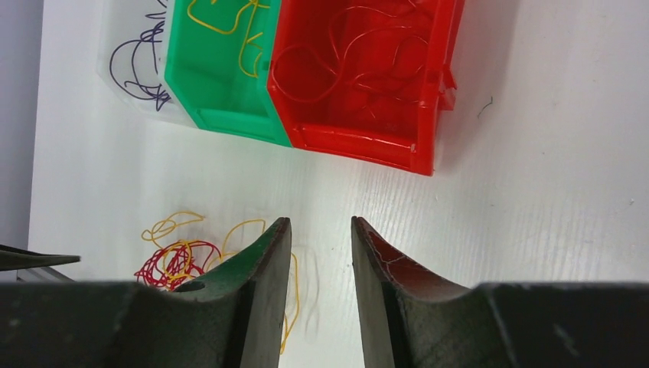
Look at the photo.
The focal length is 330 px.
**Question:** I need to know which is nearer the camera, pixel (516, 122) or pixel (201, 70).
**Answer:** Pixel (516, 122)

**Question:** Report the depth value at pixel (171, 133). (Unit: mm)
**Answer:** 414 mm

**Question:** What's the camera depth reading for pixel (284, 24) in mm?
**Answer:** 233 mm

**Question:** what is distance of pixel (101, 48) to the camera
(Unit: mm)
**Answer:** 353 mm

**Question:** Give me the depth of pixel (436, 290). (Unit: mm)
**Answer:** 70 mm

